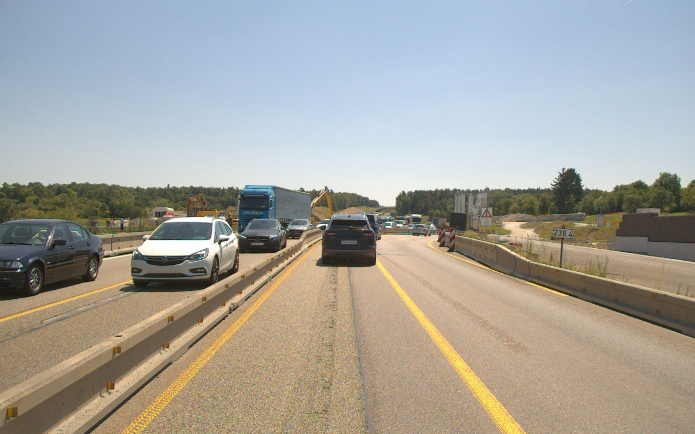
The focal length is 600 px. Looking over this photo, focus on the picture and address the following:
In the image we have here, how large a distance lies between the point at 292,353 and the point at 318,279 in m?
8.15

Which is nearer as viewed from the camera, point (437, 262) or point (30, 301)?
point (30, 301)

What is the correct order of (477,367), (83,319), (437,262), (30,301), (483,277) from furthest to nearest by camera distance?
(437,262) → (483,277) → (30,301) → (83,319) → (477,367)

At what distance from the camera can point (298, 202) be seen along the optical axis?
57837 mm

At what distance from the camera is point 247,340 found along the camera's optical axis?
7.52 meters

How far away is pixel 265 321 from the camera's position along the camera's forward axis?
29.1 ft

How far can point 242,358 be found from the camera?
6522 mm

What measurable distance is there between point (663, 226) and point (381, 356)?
7749 cm

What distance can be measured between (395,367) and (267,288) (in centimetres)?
728

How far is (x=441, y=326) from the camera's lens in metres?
8.61

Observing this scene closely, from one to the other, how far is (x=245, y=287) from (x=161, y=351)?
5.10m

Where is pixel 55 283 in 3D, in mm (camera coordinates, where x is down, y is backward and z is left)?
(1391, -13243, 6369)

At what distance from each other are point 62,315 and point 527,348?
276 inches

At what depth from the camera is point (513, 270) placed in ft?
58.6

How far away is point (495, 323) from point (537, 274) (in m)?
7.36

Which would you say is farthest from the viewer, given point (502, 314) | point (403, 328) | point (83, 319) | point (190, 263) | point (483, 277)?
point (483, 277)

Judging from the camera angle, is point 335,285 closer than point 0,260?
No

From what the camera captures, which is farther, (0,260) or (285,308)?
(0,260)

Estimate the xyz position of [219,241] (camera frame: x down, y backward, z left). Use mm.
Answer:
(548, -14115, 2986)

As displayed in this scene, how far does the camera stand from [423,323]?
8.71m

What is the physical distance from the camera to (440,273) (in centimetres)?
1741

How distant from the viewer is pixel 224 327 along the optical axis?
8.34 metres

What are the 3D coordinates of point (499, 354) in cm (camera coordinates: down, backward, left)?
(151, -694, -175)
